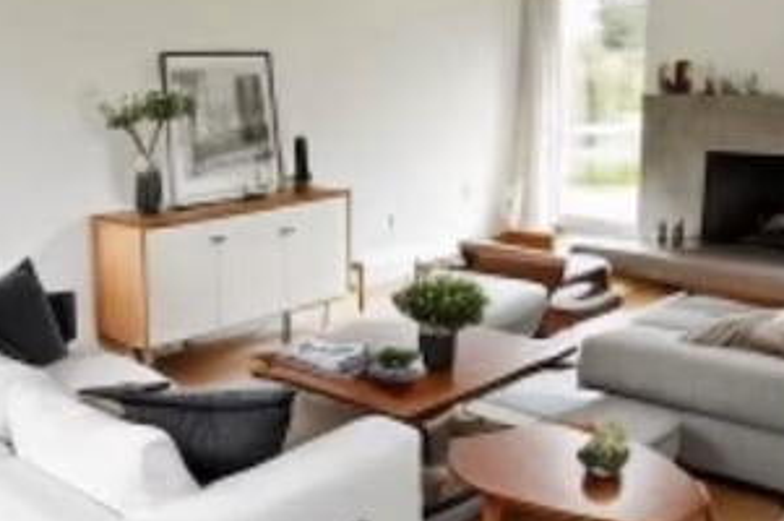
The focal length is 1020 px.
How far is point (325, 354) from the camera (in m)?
4.00
